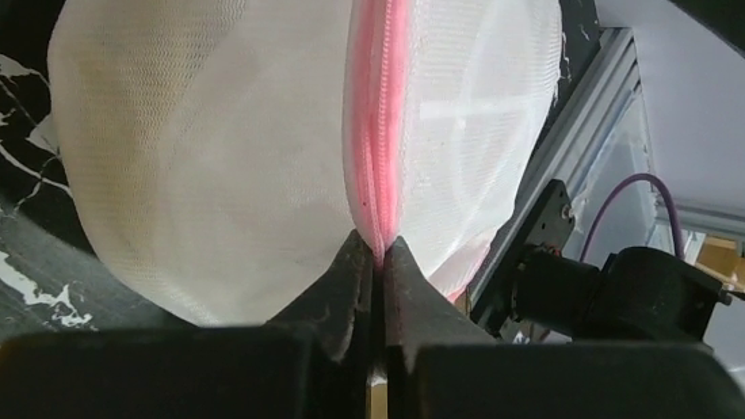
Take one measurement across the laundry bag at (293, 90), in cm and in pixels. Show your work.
Real size ≈ 18.0 cm
Edge pixels: (55, 124), (560, 53)
Size in pixels = √((560 - 55)² + (124 - 53)²) = 510 px
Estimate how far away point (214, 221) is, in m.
0.166
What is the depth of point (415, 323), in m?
0.083
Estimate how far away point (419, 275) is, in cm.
10.8
